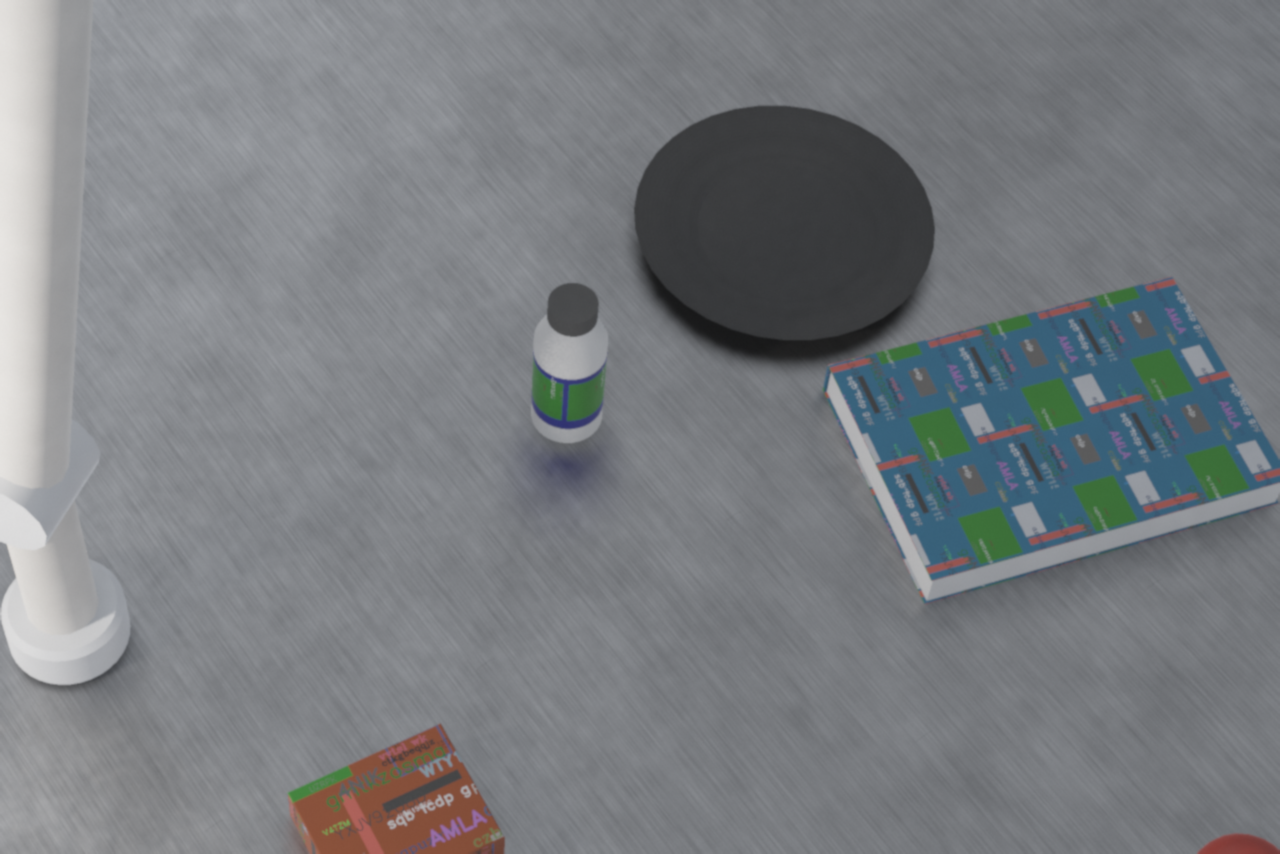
**In this image, is the plate narrower than 0.5m?**
Yep

**Do you know how wide the bottle is in metres?**
Approximately 0.04m

